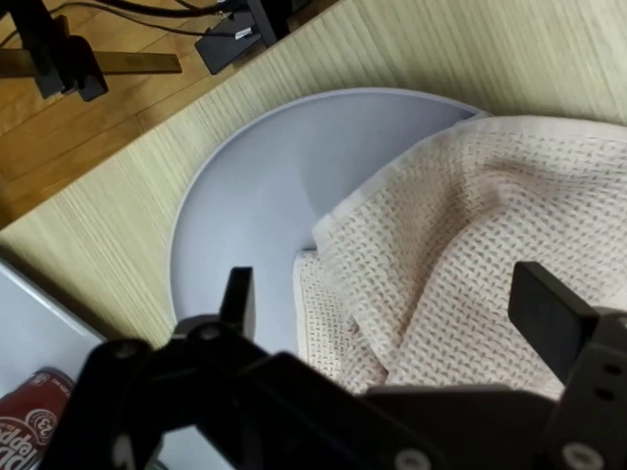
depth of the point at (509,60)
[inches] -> 9.0
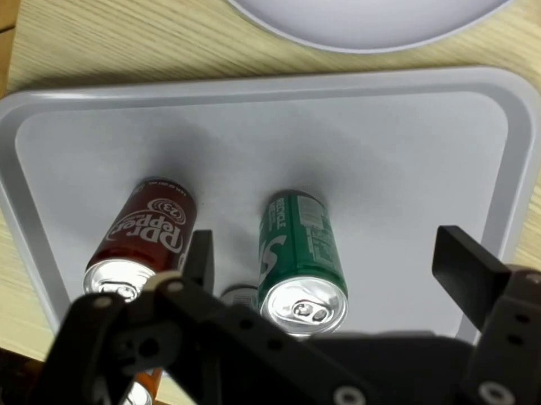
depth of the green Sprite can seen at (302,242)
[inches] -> 10.4
